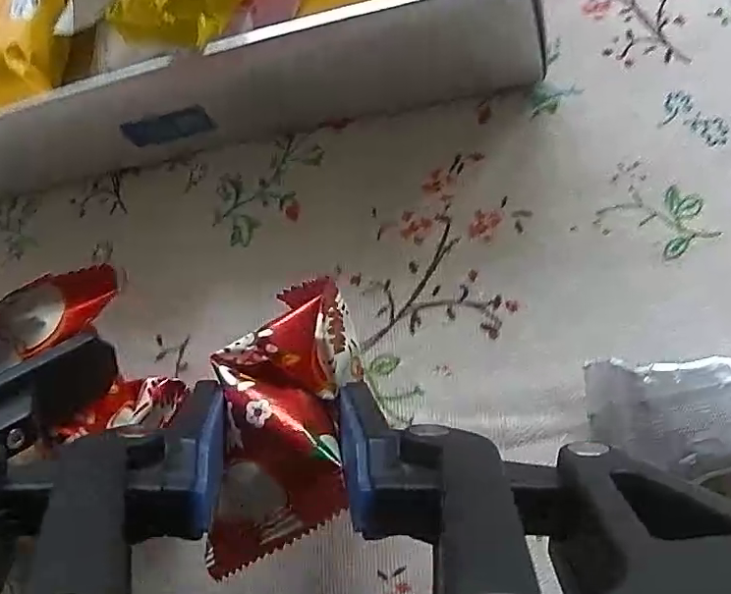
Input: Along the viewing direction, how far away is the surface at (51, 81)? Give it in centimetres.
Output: About 26 centimetres.
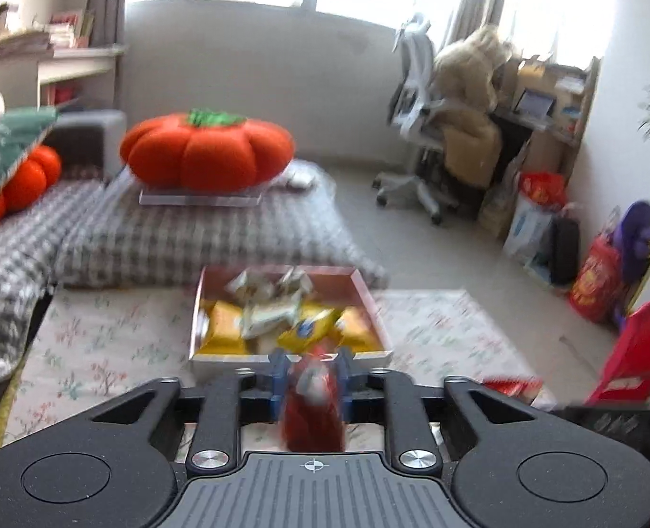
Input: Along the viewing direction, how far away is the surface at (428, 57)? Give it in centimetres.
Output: About 148 centimetres.
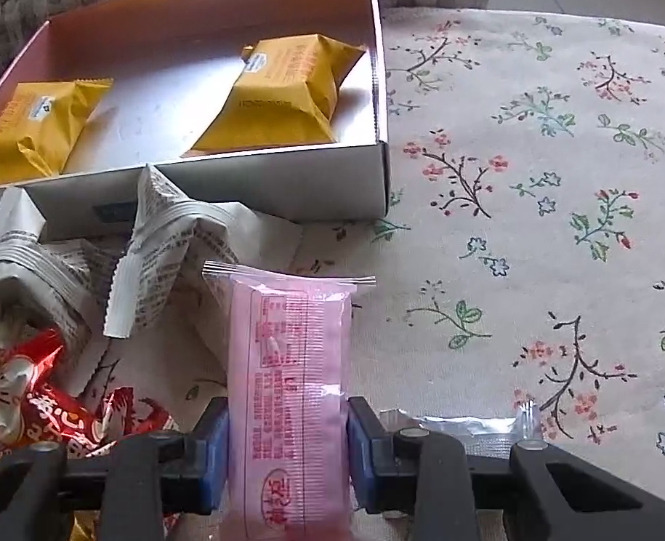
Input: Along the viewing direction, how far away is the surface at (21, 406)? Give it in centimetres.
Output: About 17 centimetres.
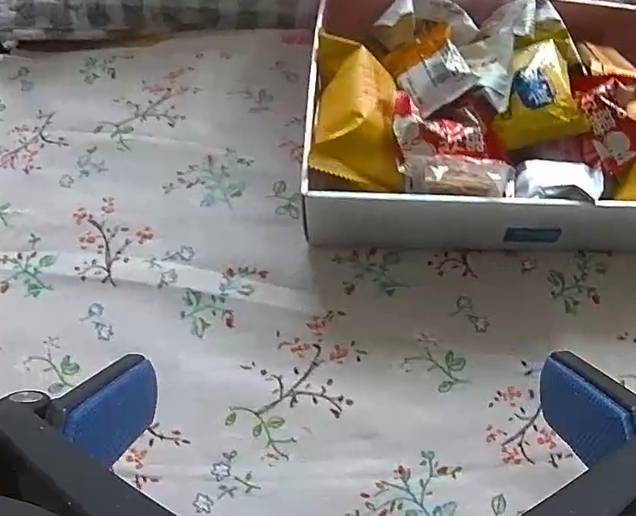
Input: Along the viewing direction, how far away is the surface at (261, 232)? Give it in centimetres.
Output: About 36 centimetres.
